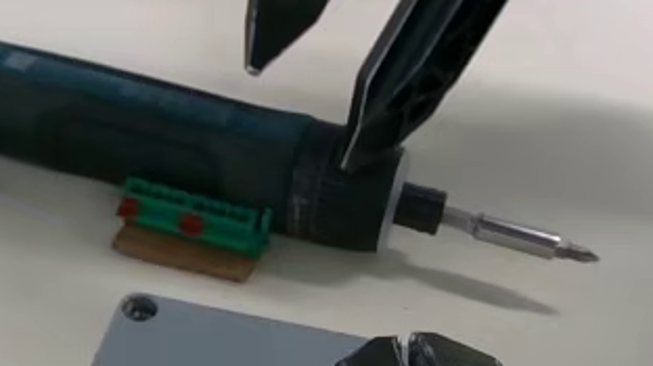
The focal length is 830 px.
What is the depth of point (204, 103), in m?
0.25
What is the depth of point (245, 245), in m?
0.24
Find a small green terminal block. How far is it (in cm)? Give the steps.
Pixel: (166, 210)
Endpoints: (122, 199), (268, 235)
Apparent size = sqrt((268 - 122)^2 + (235 - 199)^2) = 150 px
Real size: about 4.5 cm
Distance = focal length * real size / apparent size = 830 * 4.5 / 150 = 24.9 cm
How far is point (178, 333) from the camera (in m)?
0.17
